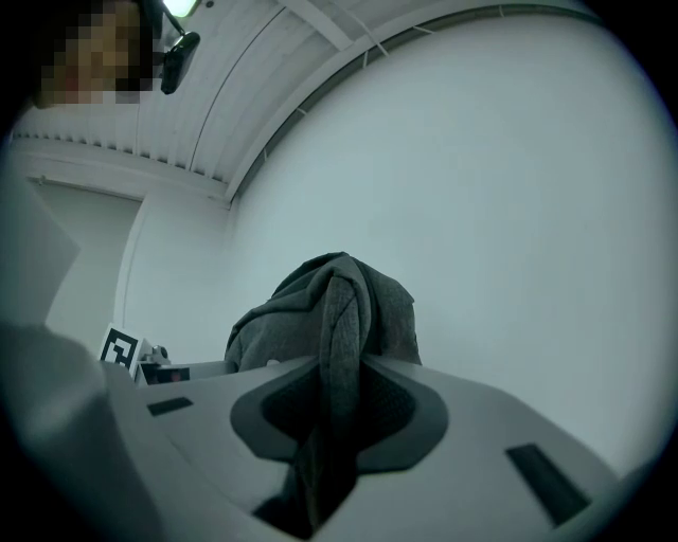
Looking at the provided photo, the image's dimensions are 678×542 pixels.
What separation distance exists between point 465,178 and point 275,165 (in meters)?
1.312

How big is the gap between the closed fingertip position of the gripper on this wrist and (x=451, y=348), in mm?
330

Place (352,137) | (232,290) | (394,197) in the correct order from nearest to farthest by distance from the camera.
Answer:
(394,197) → (352,137) → (232,290)

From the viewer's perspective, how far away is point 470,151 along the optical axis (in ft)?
0.977

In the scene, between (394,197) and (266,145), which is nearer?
(394,197)

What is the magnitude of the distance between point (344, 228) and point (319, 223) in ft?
0.461

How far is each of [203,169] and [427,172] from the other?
2.277m

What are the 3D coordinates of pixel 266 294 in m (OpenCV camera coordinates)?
(-0.399, 0.134, 0.820)

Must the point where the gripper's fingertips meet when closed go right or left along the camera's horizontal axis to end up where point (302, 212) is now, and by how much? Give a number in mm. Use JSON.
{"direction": "left", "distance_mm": 170}

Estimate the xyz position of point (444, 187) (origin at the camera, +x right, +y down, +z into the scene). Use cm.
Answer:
(27.0, -21.3, 34.4)

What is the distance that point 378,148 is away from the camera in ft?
1.630

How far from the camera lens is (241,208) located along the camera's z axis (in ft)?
4.980

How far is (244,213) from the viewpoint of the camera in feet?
4.515

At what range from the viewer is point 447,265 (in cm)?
32.4

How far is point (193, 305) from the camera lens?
1.171m

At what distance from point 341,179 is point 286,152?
31.39 inches

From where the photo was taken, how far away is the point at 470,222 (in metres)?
0.298

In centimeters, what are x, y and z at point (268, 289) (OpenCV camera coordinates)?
(-38.3, 10.4, 81.6)

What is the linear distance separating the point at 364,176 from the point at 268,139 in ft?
4.253

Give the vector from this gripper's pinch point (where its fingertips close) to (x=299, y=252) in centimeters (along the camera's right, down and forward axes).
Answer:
(-16.9, -13.0, 57.5)

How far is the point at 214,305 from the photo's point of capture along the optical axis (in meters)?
1.321

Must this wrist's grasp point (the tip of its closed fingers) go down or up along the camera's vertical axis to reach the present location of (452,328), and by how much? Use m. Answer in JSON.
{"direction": "down", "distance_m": 0.074}

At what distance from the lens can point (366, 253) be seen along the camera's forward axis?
0.468 metres

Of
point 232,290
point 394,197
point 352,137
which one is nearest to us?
point 394,197

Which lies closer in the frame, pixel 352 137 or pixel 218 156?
pixel 352 137

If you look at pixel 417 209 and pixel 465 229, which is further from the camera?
pixel 417 209

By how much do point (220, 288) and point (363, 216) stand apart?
161.6cm
